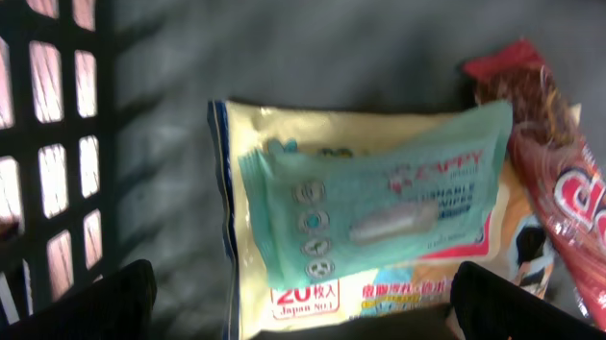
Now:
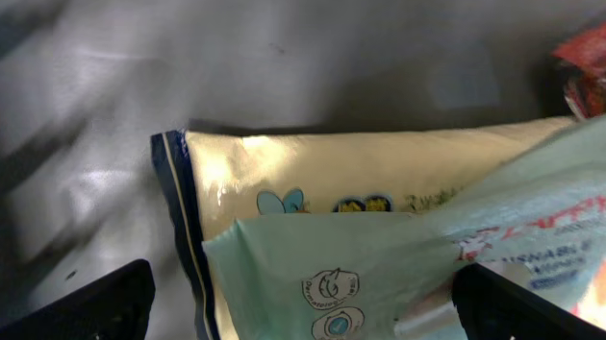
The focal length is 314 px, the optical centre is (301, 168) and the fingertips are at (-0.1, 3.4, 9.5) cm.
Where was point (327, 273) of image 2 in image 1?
[306, 181]
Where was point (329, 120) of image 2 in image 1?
[319, 104]
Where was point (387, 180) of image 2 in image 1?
[351, 139]
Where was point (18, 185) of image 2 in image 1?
[120, 130]
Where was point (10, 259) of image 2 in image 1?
[110, 178]
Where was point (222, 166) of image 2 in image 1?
[247, 123]
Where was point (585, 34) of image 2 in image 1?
[483, 58]
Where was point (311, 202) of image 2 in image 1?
[301, 148]
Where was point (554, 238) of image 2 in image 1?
[450, 180]
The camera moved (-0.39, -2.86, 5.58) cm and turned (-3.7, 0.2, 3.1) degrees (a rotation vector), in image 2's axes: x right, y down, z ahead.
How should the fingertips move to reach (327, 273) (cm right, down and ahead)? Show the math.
Match in image 1: (306, 181)
Lens distortion: small
Without the rotation = (306, 181) rotated by (3.7, -0.2, -3.1) degrees = (305, 160)
Disparity in y = 160 - 273 = -113 px
Pixels from centre = 160 - 168 = -8 px
Depth = (focal length * move down - pixels from centre * move ahead) / disparity = (314 * (-2.86) - (-8) * 5.58) / (-113) = (-898.04 - (-44.64)) / (-113) = -853.4 / (-113) = 7.6 cm
Right of the camera = (x - centre x) * depth / focal length = (327 - 301) * 7.6 / 314 = 0.6 cm
Down from the camera = (y - centre y) * depth / focal length = (273 - 168) * 7.6 / 314 = 2.5 cm
Offset = (right, down, depth) - fingertips = (0.6, 2.5, 7.6) - (-0.1, 3.4, 9.5) = (0.7, -0.9, -1.9) cm
Between the fingers? maybe
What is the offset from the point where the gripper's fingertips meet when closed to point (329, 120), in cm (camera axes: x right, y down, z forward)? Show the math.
Match in image 1: (319, 104)
Lens distortion: small
Without the rotation = (319, 104) rotated by (3.7, -0.2, -3.1) degrees = (314, 82)
Disparity in y = 82 - 120 = -38 px
Pixels from centre = 82 - 168 = -86 px
Depth = (focal length * move down - pixels from centre * move ahead) / disparity = (314 * (-2.86) - (-86) * 5.58) / (-38) = (-898.04 - (-479.88)) / (-38) = -418.16 / (-38) = 11.0 cm
Right of the camera = (x - centre x) * depth / focal length = (329 - 301) * 11.0 / 314 = 1.0 cm
Down from the camera = (y - centre y) * depth / focal length = (120 - 168) * 11.0 / 314 = -1.7 cm
Offset = (right, down, depth) - fingertips = (1.0, -1.7, 11.0) - (-0.1, 3.4, 9.5) = (1.1, -5.1, 1.5) cm
Between the fingers? no
